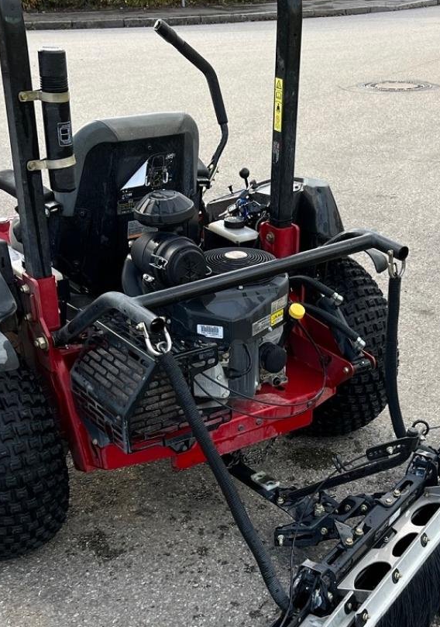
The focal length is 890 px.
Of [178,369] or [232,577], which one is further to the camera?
[232,577]

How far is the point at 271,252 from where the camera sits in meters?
2.95

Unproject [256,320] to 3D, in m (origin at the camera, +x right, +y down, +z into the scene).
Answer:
(0.10, 0.02, 2.49)

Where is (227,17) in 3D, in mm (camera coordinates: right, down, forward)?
(116, -5074, 15844)

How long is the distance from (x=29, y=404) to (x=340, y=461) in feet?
3.77

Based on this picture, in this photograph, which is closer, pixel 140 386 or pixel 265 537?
pixel 140 386

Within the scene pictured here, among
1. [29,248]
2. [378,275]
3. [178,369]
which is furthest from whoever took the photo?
[378,275]

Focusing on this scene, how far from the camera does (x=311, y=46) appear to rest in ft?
40.6

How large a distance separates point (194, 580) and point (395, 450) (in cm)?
71

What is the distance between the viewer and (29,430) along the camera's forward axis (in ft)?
8.03

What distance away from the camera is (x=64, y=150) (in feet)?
7.33

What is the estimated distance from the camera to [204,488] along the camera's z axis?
3021mm

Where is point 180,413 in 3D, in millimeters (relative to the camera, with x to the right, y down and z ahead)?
(-108, 272, 2418)

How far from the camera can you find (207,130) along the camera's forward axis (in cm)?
785

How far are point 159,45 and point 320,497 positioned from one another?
1097 centimetres

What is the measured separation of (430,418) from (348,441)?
0.38 metres

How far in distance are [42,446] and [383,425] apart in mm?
1462

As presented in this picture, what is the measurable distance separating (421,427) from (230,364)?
1127mm

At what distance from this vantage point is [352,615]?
6.66 ft

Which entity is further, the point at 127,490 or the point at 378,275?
the point at 378,275

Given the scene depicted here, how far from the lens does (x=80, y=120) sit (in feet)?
26.6

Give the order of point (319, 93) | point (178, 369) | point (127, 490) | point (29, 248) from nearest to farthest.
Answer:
point (178, 369), point (29, 248), point (127, 490), point (319, 93)

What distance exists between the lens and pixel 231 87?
31.2 feet
